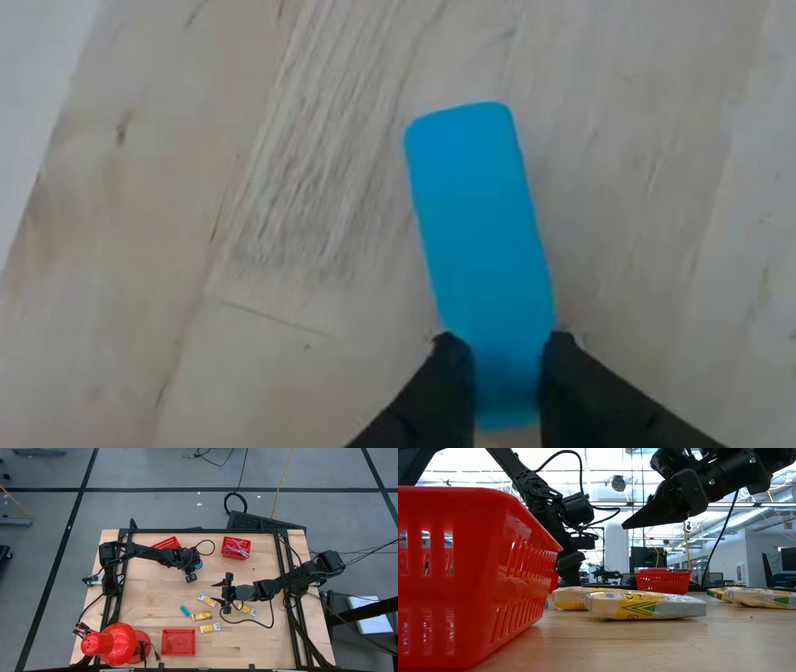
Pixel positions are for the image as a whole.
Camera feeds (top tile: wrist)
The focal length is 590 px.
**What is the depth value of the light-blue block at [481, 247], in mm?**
95 mm

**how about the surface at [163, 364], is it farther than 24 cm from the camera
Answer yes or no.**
no

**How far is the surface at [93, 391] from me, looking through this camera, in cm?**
11.9 cm

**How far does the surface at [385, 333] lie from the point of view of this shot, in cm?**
10.9 cm

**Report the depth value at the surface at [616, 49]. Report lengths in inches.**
4.2 in

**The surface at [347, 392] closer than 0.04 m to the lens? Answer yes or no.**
no

